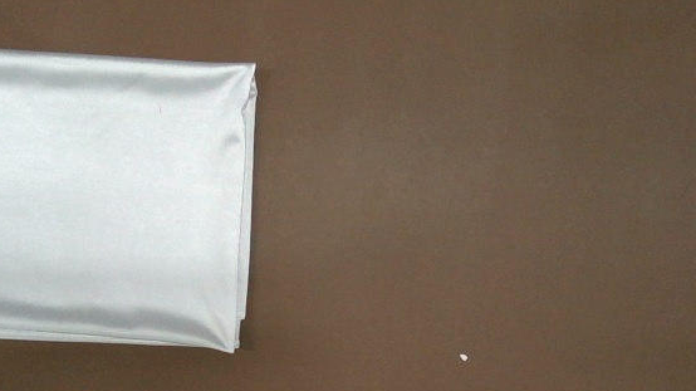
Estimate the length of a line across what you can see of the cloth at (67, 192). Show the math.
Physical size: about 34.4 cm
Endpoints: (60, 340), (75, 56)
Size in pixels = sqrt((75 - 60)^2 + (340 - 56)^2) = 284 px
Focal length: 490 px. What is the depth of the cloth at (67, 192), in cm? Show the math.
Distance from the camera = focal length * physical size / size in pixels = 490 * 34.4 / 284 = 59.4 cm
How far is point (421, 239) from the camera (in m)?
0.604
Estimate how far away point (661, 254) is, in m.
0.608
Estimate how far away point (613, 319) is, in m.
0.615
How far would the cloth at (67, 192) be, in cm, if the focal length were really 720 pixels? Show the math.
Distance from the camera = focal length * physical size / size in pixels = 720 * 34.4 / 284 = 87.2 cm
